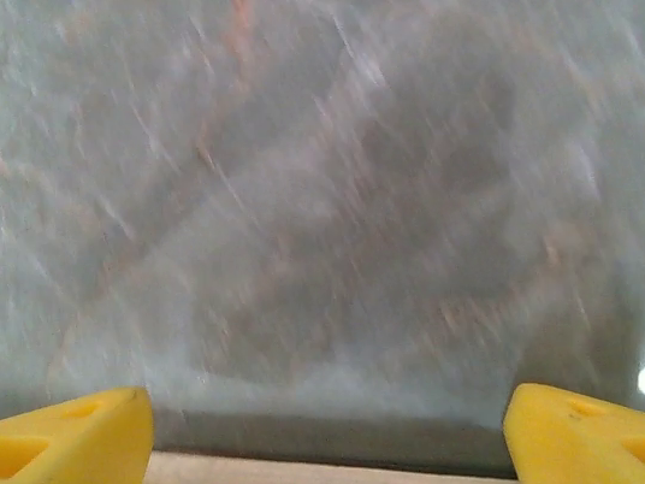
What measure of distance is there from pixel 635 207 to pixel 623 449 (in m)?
0.039

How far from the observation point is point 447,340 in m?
0.092

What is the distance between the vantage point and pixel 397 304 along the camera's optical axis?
3.65 inches

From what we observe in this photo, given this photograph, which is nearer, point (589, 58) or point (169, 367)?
point (589, 58)

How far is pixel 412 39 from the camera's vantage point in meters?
0.081

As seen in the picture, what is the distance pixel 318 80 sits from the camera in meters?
0.086

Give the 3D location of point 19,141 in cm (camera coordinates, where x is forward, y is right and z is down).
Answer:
(10.3, -6.6, -2.2)

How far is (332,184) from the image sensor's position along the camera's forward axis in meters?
0.090

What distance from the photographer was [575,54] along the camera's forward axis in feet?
0.248

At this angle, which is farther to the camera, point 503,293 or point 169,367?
point 169,367

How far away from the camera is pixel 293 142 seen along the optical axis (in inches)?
3.53

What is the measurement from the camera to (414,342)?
9.4 centimetres

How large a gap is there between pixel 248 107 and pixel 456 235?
46mm

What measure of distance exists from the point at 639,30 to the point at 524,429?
0.235ft

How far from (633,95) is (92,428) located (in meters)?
0.102

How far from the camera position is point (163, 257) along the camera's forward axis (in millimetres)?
102

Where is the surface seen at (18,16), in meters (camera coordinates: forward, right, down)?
(0.096, -0.062, -0.046)

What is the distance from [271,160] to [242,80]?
16 millimetres

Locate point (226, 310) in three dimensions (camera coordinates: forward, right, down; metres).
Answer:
(0.101, -0.020, 0.015)

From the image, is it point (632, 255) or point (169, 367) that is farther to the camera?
point (169, 367)

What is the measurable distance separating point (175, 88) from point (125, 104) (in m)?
0.012
